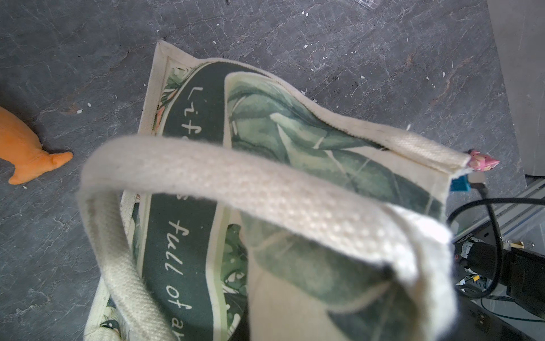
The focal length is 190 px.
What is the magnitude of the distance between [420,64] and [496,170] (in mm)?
330

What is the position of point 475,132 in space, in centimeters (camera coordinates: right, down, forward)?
(46.0, -6.8, 42.9)

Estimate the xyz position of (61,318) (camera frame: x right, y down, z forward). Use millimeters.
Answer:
(-278, 191, 252)

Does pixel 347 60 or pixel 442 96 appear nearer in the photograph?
pixel 347 60

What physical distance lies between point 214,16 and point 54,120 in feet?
0.840

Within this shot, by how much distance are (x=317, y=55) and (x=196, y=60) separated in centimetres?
20.3

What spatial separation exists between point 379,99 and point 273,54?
0.218m

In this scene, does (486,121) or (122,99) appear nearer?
(122,99)

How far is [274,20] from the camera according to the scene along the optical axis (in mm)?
317

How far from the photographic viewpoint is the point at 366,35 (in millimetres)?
360

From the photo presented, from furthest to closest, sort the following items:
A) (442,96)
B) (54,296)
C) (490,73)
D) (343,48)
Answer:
(490,73) > (442,96) > (343,48) > (54,296)

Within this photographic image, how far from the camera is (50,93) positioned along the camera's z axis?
247 mm

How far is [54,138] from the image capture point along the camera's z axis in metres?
0.248

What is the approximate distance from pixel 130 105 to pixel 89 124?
0.056 metres

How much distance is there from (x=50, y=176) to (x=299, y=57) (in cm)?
39.3

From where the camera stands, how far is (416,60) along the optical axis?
15.31 inches

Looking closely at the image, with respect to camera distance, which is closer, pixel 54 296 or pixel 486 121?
pixel 54 296

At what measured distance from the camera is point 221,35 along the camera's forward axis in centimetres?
29.7

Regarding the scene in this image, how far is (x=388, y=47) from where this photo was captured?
37.2cm

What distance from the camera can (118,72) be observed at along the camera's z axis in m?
0.264

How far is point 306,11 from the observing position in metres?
0.330

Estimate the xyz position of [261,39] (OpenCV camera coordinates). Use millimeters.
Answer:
(-17, -193, 312)

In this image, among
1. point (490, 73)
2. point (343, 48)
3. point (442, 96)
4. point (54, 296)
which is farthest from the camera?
point (490, 73)
